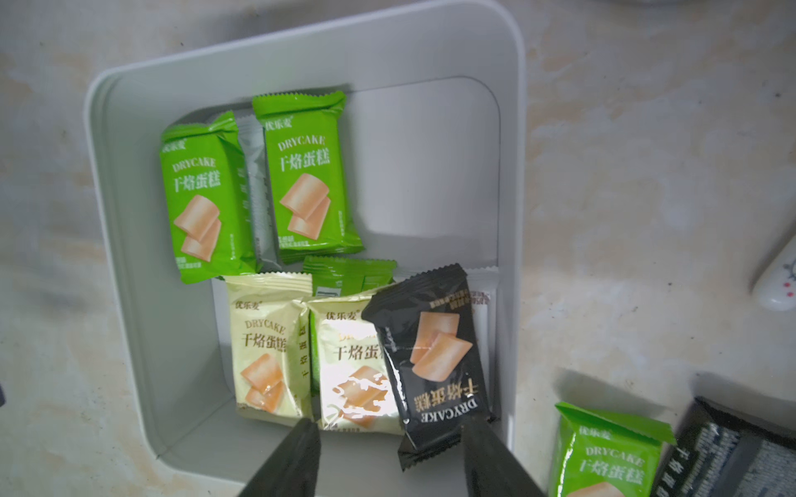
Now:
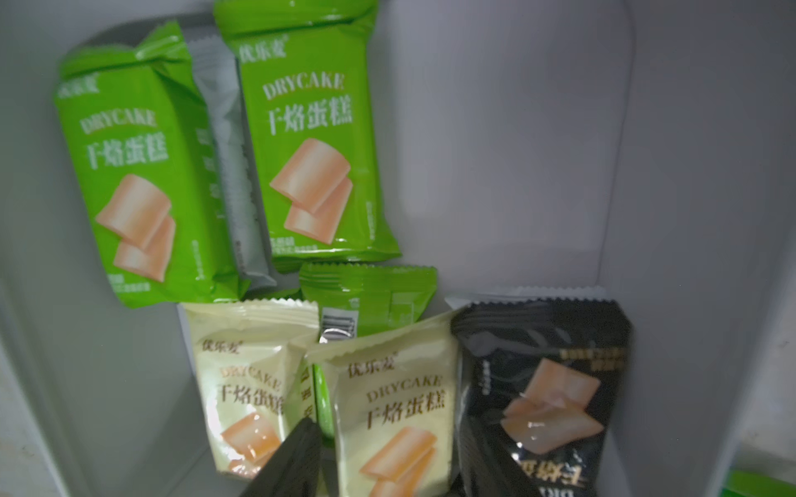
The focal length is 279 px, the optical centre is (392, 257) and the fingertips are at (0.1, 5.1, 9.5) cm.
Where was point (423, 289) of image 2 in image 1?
[385, 274]
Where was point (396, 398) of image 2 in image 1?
[358, 342]
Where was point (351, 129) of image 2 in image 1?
[329, 167]
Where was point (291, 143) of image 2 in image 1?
[293, 176]
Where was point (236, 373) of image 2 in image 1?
[256, 325]
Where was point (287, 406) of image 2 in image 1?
[289, 347]
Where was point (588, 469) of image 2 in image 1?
[475, 377]
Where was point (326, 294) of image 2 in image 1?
[321, 278]
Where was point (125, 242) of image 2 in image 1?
[189, 237]
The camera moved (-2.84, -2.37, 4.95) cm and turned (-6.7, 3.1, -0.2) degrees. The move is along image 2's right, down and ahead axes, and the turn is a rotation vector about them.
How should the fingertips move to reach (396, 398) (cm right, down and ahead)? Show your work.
Match in image 1: (358, 342)
Lens distortion: small
Corrected for the turn = (358, 342) rotated by (6.7, -3.1, 0.2) degrees = (343, 308)
Parallax in y = 308 − 398 = -90 px
Pixels from centre = 308 − 257 = 51 px
Depth = (focal length × move down − pixels from centre × move ahead) / parallax = (279 × (-2.37) − 51 × 4.95) / (-90) = (-661.23 − 252.45) / (-90) = -913.68 / (-90) = 10.2 cm
Right of the camera ≈ 0.1 cm
Down from the camera ≈ 4.7 cm
From the fingertips = (right, down, depth) − fingertips = (0.1, 4.7, 10.2) − (0.1, 5.1, 9.5) = (0.0, -0.4, 0.7) cm
Would closing now pinch that exact spot? maybe
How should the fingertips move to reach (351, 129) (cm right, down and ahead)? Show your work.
Match in image 1: (329, 167)
Lens distortion: small
Corrected for the turn = (329, 167) rotated by (6.7, -3.1, 0.2) degrees = (310, 128)
Parallax in x = 310 − 351 = -41 px
Pixels from centre = 310 − 392 = -82 px
Depth = (focal length × move right − pixels from centre × move ahead) / parallax = (279 × (-2.84) − (-82) × 4.95) / (-41) = (-792.36 − (-405.9)) / (-41) = -386.46 / (-41) = 9.4 cm
Right of the camera ≈ -1.4 cm
Down from the camera ≈ -4.0 cm
From the fingertips = (right, down, depth) − fingertips = (-1.4, -4.0, 9.4) − (0.1, 5.1, 9.5) = (-1.5, -9.1, -0.1) cm
Would closing now pinch that exact spot? no
